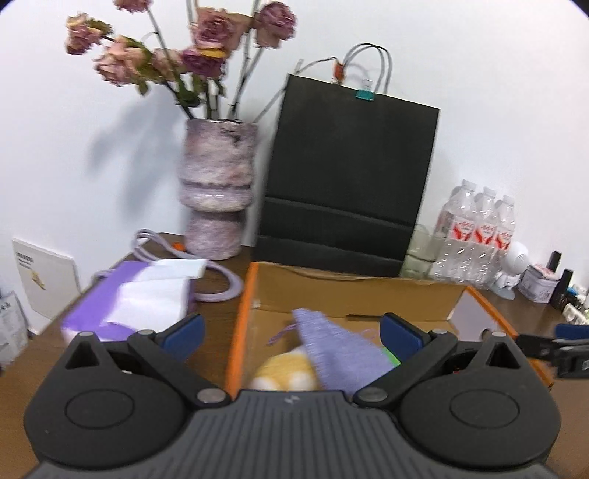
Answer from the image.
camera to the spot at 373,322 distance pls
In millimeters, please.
Close to 378 millimeters.
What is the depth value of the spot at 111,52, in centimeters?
Roughly 22.7 centimeters.
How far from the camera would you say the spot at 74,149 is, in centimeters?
51.8 centimeters from the camera.
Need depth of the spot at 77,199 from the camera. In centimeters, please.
Around 56.9 centimeters.
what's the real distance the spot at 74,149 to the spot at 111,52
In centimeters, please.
Looks like 44.9 centimeters.
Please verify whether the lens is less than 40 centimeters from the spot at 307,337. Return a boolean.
True
